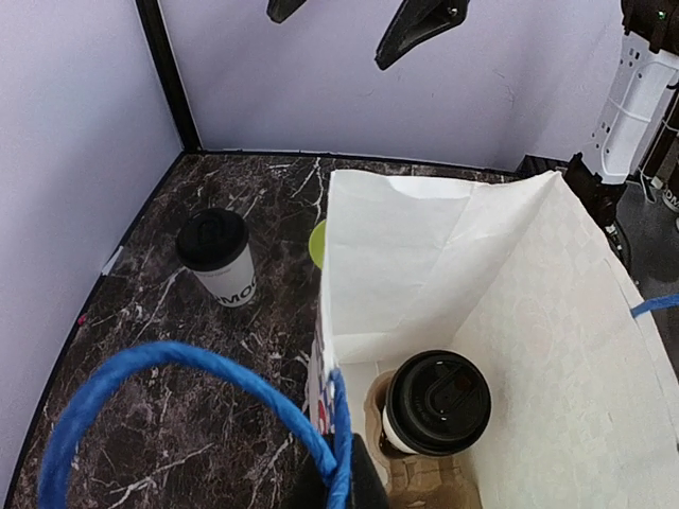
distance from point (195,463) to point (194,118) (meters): 0.674
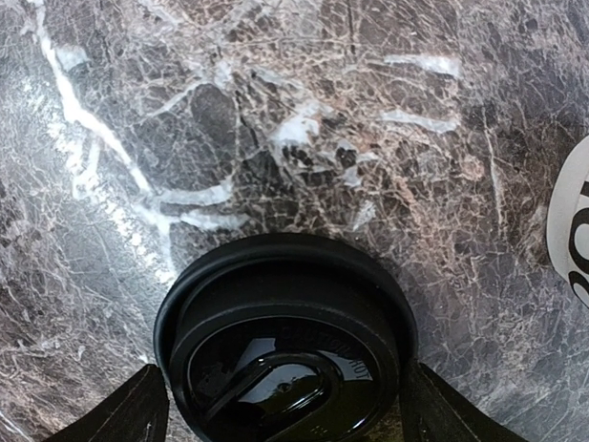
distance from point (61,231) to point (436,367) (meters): 0.146
